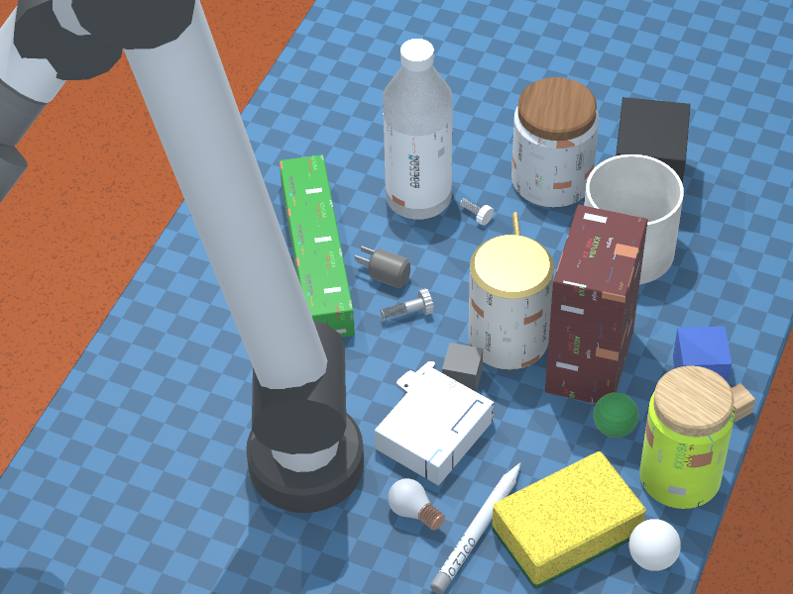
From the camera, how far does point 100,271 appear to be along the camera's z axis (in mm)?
2643

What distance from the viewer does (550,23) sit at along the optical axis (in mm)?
2011

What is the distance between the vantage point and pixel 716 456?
156.1cm

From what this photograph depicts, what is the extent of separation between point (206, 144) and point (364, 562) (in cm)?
45.3

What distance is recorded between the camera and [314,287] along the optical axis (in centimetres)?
173.2

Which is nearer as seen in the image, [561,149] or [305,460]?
[305,460]

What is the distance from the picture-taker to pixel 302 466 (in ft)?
5.25

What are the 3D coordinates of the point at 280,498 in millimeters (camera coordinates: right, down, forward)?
(-99, 172, 1606)

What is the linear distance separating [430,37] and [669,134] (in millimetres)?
331

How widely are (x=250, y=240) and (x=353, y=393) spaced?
0.35 meters

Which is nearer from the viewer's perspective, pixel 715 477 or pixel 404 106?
pixel 715 477

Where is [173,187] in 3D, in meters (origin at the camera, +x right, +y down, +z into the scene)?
(-0.325, -0.160, 2.744)

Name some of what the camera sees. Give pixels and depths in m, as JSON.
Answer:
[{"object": "block", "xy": [464, 364], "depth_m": 1.681}, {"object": "ball", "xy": [616, 415], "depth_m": 1.637}]

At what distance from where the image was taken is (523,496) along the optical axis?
5.187 feet

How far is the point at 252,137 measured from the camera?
1910 millimetres

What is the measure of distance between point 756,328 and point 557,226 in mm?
219

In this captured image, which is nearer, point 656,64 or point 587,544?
point 587,544

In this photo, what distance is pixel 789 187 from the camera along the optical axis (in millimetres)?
1853
